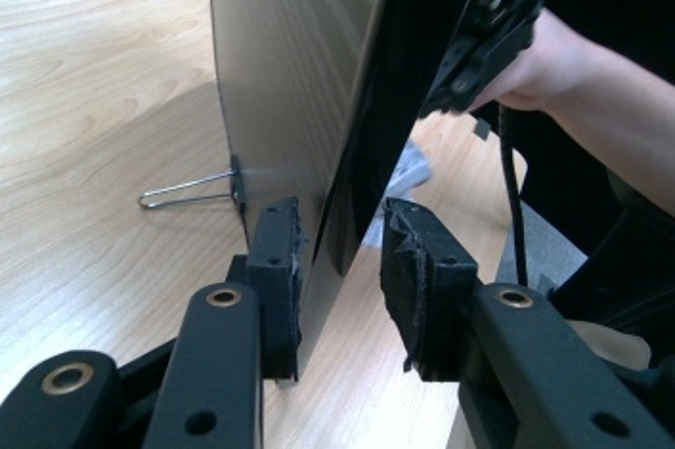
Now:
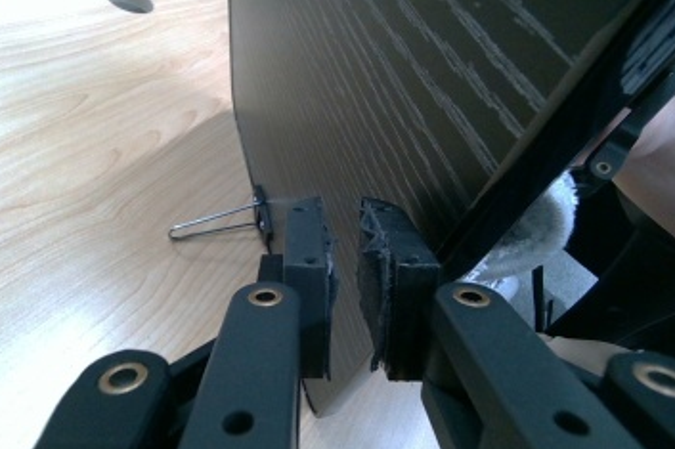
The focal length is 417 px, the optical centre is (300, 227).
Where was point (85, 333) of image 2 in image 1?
[45, 297]
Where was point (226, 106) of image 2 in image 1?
[209, 76]
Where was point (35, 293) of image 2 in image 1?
out of view
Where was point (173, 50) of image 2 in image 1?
[156, 19]
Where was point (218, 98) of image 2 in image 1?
[201, 69]
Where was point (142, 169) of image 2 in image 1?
[116, 136]
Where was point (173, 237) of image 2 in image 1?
[143, 205]
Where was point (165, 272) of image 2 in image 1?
[133, 239]
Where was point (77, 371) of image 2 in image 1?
[35, 334]
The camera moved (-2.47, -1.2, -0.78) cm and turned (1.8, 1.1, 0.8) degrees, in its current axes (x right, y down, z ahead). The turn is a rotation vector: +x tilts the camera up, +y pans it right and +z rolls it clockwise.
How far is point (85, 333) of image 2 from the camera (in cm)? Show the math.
Match in image 1: (45, 297)
Lens distortion: small
Corrected for the turn = (45, 297) rotated by (-1.8, -1.1, -0.8) degrees = (33, 315)
Disparity in x = 33 - 85 = -52 px
Pixels from centre = 33 - 300 = -267 px
Depth = (focal length * move right - pixels from centre * move ahead) / disparity = (417 * (-2.47) - (-267) * (-0.78)) / (-52) = (-1029.99 - 208.26) / (-52) = -1238.25 / (-52) = 23.8 cm
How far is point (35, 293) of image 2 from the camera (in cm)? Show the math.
Match in image 1: out of view, so can't triangulate
Depth ≈ 24.0 cm
